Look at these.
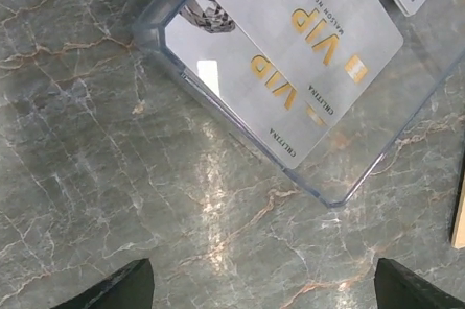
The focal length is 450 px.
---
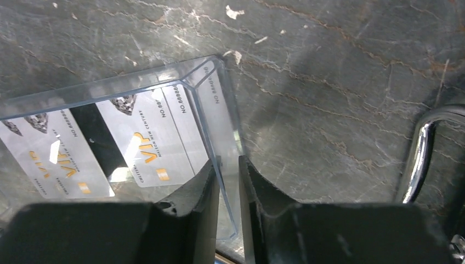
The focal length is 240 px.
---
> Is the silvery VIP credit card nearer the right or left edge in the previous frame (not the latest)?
right
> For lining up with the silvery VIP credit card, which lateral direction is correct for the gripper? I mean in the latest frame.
left
